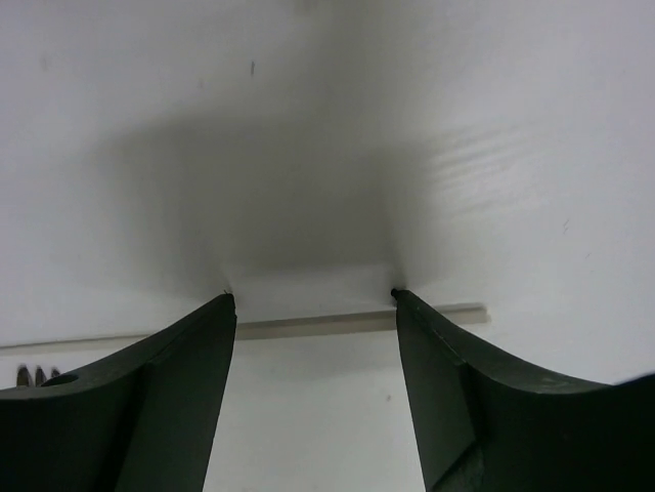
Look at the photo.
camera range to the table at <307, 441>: 20.6 cm.
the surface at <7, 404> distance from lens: 4.5 cm.
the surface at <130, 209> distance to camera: 13.1 cm.
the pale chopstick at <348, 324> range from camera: 16.0 cm.
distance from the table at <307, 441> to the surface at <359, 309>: 9.4 cm.
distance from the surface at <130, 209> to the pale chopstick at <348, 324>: 8.9 cm.
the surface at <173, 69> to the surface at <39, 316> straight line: 12.3 cm.
